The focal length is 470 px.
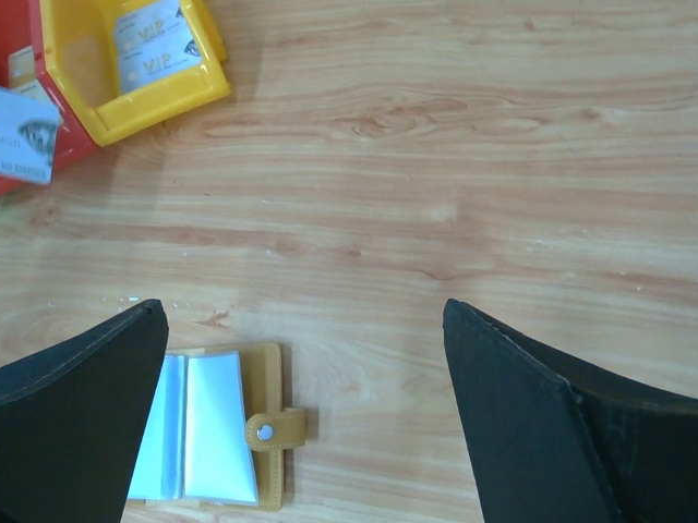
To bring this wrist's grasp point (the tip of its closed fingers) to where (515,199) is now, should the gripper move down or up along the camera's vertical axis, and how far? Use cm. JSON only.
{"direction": "up", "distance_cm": 5.8}

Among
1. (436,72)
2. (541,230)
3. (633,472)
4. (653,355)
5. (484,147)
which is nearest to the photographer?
(633,472)

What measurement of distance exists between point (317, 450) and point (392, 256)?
0.136 m

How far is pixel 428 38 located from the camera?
36.5cm

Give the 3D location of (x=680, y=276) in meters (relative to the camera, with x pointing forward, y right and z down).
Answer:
(0.292, 0.193, 0.009)

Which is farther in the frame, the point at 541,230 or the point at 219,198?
the point at 219,198

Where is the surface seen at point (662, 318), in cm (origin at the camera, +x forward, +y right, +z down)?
(28.8, 18.1, 3.3)

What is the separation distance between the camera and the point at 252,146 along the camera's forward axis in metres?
0.368

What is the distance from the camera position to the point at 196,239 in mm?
355

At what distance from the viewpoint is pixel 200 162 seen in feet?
1.223

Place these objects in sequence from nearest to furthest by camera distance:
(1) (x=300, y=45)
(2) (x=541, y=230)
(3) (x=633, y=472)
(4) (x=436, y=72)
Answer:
(3) (x=633, y=472) → (2) (x=541, y=230) → (4) (x=436, y=72) → (1) (x=300, y=45)

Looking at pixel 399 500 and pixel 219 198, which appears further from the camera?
pixel 219 198

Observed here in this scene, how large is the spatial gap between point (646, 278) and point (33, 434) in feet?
1.048

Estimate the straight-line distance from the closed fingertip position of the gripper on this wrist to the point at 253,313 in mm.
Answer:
190

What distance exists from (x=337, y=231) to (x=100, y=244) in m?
0.200

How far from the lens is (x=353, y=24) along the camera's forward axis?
1.252ft

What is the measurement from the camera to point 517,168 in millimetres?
326

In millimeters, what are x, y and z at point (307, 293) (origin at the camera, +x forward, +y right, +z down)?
(328, -30, 23)

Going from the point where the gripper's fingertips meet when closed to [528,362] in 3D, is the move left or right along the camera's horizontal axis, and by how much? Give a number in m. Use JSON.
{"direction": "right", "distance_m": 0.056}

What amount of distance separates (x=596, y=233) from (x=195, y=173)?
291mm

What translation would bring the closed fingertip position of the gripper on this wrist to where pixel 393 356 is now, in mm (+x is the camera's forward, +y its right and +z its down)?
(159, 48, 44)

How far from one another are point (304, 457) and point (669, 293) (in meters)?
0.240

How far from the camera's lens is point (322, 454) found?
0.979 ft

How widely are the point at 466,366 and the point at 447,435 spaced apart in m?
0.178

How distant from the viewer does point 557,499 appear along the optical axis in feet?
0.281

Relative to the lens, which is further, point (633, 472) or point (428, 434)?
point (428, 434)

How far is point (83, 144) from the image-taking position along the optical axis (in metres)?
0.356
